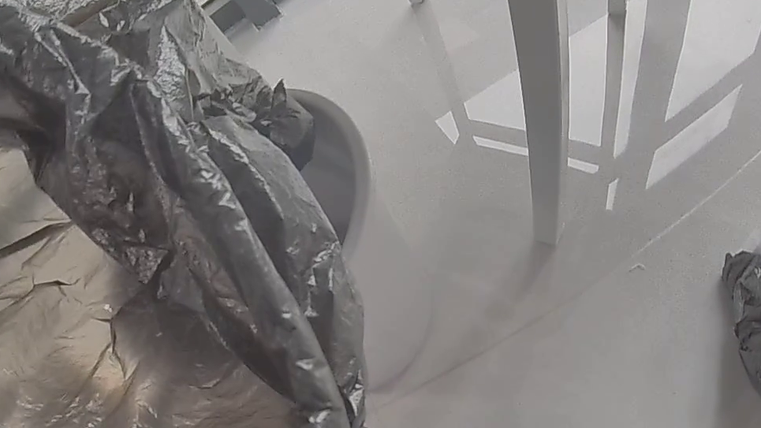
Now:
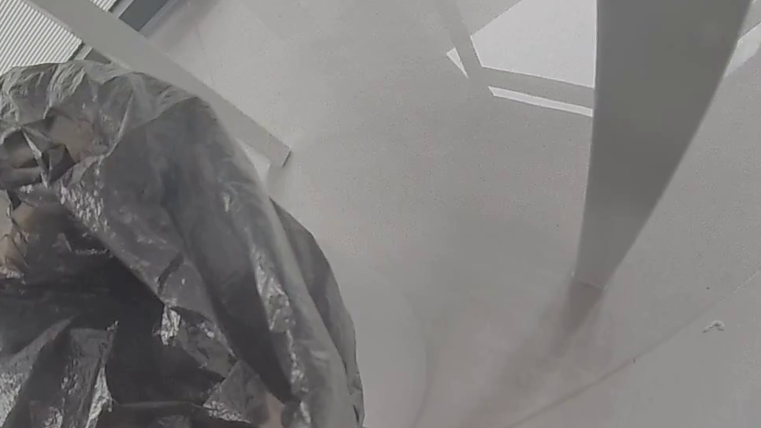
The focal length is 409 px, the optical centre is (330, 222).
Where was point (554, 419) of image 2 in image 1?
[525, 337]
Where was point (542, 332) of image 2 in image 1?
[513, 277]
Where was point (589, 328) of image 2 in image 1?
[546, 272]
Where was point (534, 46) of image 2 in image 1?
[507, 92]
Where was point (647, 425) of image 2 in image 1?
[594, 336]
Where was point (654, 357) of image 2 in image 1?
[594, 289]
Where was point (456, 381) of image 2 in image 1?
[452, 315]
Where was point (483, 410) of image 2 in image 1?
[473, 334]
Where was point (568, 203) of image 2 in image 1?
[529, 192]
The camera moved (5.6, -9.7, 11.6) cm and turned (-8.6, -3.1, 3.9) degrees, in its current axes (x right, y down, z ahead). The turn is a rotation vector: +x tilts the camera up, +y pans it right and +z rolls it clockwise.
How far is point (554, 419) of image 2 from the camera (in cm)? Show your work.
Same point in image 1: (525, 337)
Lens distortion: too large to triangulate
Depth ≈ 24.9 cm
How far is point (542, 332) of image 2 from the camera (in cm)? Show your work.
Same point in image 1: (513, 277)
Lens distortion: too large to triangulate
Depth ≈ 27.2 cm
